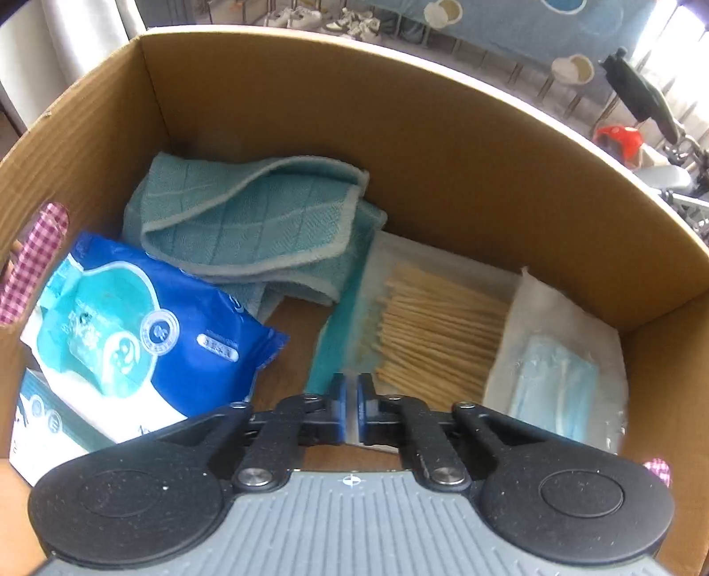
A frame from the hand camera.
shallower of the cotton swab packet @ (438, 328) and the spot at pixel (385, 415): the spot at pixel (385, 415)
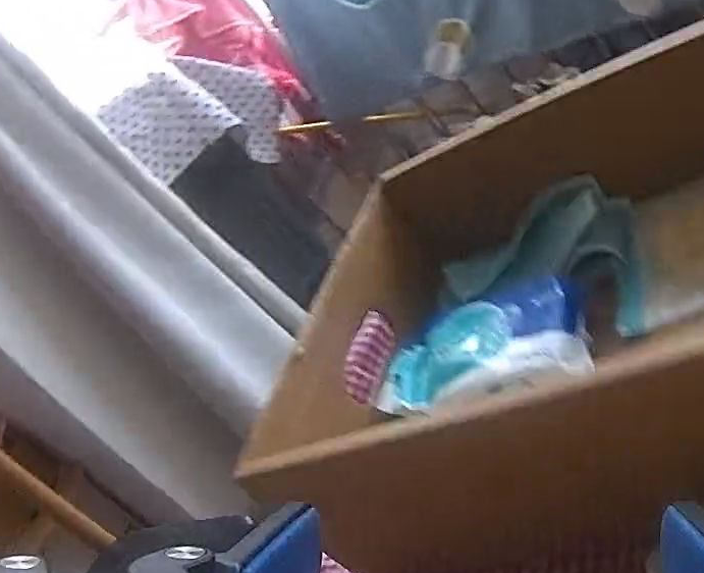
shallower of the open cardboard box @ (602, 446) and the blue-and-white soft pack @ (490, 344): the open cardboard box
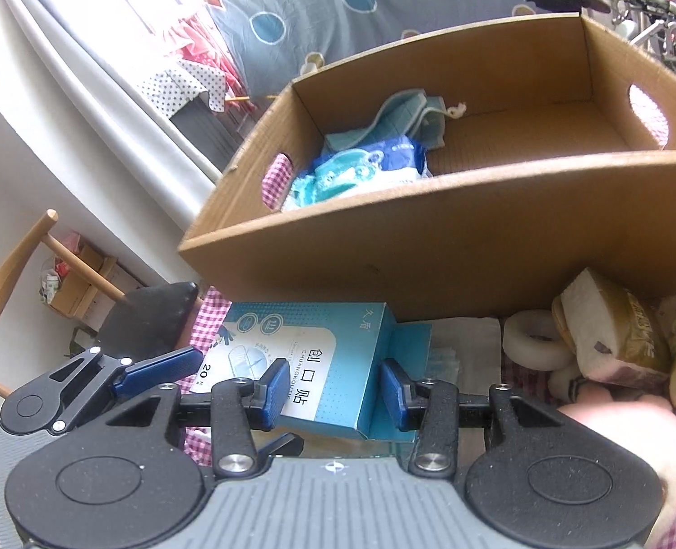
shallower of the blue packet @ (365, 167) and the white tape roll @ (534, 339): the white tape roll
